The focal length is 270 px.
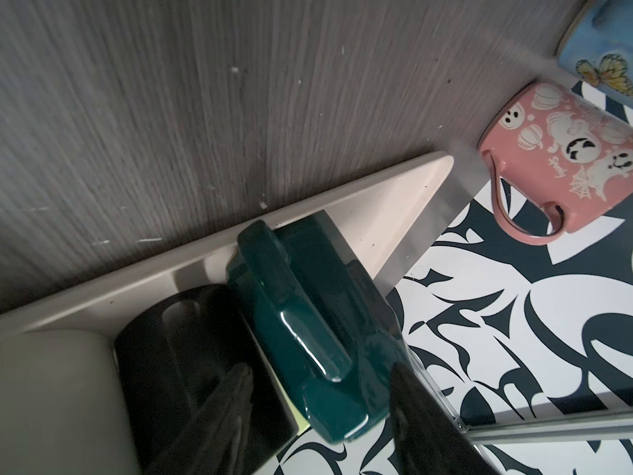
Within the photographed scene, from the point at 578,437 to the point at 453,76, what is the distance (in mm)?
694

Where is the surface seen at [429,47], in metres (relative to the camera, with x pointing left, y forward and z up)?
(-0.059, 0.135, 0.093)

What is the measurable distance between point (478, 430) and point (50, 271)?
0.962m

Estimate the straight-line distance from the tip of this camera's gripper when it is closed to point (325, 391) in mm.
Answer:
40

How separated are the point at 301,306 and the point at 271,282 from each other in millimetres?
16

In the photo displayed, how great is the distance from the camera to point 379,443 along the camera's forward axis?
75.9 centimetres

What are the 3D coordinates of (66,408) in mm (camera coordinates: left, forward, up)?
(103, 112, -66)

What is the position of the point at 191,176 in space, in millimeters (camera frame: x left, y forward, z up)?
(52, 110, 24)

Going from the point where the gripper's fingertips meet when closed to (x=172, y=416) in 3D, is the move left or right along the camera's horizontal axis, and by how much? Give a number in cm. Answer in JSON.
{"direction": "left", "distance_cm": 6.9}

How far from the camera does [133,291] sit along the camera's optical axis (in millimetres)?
137

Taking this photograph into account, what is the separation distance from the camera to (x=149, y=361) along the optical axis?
0.465 feet

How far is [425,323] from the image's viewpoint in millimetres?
793

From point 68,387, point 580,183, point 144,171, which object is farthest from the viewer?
point 580,183

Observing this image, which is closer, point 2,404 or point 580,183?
point 2,404

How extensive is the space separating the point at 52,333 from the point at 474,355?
2.665 feet

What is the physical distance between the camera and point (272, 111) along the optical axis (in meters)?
0.109

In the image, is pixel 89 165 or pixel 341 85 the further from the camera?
pixel 341 85

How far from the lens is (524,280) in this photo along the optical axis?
525mm

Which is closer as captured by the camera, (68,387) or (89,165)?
(89,165)

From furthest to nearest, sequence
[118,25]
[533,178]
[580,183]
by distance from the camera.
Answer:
[533,178], [580,183], [118,25]

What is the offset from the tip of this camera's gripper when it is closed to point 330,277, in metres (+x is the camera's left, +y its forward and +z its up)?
(-0.009, 0.053, 0.027)

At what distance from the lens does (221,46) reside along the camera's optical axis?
81 mm

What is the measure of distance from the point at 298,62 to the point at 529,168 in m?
0.251

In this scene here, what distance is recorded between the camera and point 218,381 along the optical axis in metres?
0.139

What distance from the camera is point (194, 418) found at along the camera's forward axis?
0.071 m

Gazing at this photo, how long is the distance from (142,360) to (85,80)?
128 mm

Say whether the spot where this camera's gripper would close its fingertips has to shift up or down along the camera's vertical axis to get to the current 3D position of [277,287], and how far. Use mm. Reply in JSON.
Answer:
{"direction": "up", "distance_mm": 27}
